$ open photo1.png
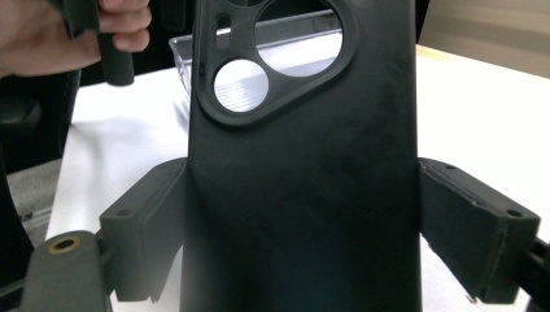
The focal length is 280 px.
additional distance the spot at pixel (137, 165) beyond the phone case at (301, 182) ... 7.8 in.
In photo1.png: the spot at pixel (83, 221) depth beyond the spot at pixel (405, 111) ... 5.6 in.
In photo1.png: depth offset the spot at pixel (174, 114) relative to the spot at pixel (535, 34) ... -31.7 in.
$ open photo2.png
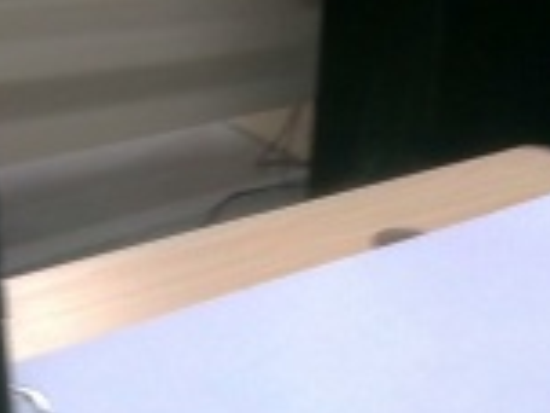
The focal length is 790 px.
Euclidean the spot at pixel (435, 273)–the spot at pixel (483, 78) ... 43.0 in.
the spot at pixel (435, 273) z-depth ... 18.5 in.
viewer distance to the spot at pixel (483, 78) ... 58.6 in.
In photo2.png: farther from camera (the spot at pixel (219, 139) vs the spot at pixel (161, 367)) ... The spot at pixel (219, 139).
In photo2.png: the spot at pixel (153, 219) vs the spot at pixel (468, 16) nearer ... The spot at pixel (468, 16).
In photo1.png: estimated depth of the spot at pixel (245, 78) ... 12.5 in.
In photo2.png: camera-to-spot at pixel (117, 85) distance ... 65.4 in.
